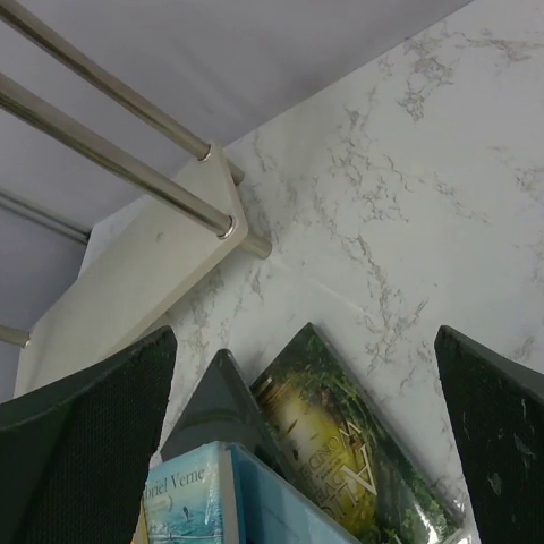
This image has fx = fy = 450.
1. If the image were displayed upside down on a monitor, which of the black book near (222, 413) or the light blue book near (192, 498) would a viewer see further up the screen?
The light blue book.
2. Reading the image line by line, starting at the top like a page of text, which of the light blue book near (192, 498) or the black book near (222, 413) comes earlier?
The black book.
